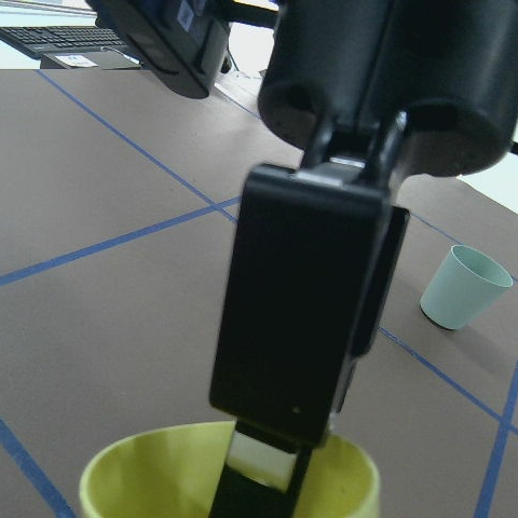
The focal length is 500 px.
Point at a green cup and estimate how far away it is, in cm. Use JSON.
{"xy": [469, 280], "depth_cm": 56.8}
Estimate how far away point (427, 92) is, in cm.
12.9
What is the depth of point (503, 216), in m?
1.06
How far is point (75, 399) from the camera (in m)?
0.35
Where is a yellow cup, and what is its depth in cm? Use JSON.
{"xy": [158, 474], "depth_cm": 15.5}
